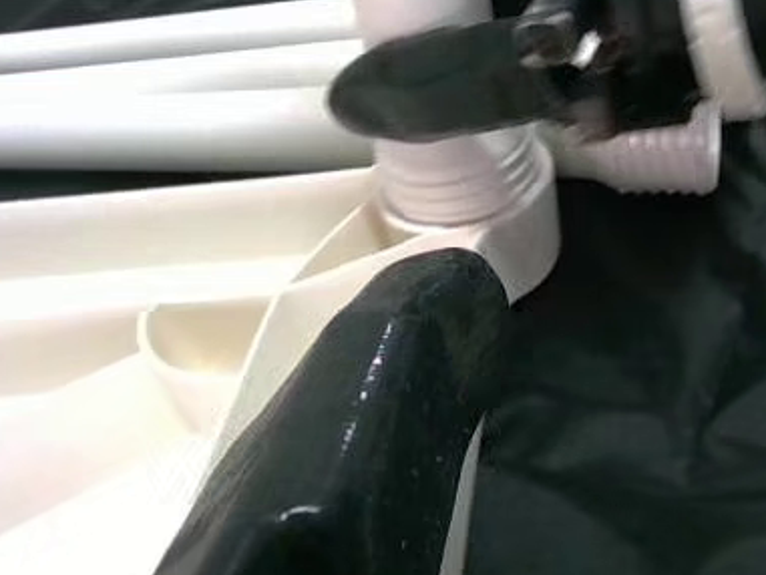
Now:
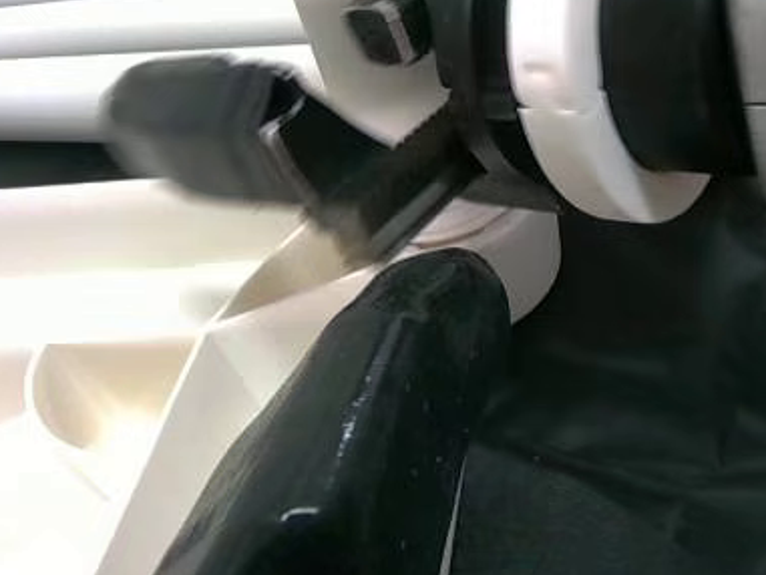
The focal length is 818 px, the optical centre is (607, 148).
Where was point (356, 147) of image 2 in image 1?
moved
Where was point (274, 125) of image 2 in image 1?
moved
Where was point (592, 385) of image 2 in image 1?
[575, 391]
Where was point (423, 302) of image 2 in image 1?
on the gripper
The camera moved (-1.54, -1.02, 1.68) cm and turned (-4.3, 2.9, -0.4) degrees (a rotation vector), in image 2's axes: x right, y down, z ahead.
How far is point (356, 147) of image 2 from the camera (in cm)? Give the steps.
Same point in image 1: it moved, so can't triangulate
Depth by eye ~ 12.5 cm
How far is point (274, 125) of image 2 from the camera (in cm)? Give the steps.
Same point in image 1: it moved, so can't triangulate
Depth by eye ~ 11.3 cm
